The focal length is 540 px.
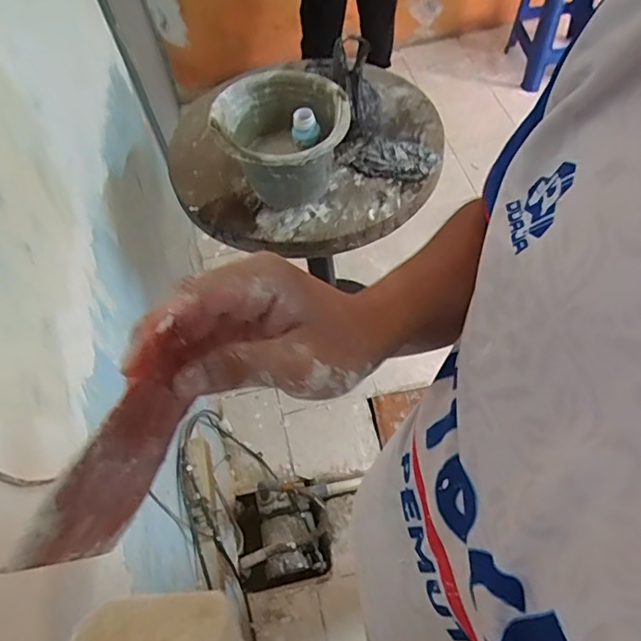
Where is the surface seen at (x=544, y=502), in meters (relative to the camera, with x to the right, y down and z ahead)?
(0.098, 0.080, 0.226)

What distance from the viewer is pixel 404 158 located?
3.682ft

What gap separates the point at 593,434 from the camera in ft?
0.681

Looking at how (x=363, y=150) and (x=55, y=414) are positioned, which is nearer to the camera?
(x=55, y=414)

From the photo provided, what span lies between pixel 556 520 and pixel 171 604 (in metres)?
0.213

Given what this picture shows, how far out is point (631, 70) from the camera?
0.233 meters

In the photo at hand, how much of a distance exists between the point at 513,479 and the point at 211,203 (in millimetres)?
981

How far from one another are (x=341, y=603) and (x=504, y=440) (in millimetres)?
1255

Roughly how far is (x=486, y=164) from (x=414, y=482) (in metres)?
2.258

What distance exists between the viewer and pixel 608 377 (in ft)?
0.659

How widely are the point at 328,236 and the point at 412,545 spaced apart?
782 mm

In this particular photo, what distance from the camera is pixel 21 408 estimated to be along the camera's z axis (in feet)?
2.035

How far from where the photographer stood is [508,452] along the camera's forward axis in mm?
248

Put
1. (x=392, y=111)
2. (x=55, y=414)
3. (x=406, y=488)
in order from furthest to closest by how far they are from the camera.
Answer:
(x=392, y=111)
(x=55, y=414)
(x=406, y=488)

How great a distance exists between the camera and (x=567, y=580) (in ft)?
0.681

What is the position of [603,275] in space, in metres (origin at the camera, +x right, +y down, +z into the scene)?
(0.111, -0.018, 0.207)

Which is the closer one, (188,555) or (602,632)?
(602,632)

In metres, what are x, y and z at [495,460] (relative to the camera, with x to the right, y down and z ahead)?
(0.086, 0.068, 0.254)

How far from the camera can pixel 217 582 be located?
41.39 inches

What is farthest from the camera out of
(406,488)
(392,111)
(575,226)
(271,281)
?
(392,111)

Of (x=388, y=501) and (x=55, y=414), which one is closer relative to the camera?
(x=388, y=501)

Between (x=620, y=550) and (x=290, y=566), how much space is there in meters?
1.338

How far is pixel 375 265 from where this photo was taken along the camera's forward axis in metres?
1.965
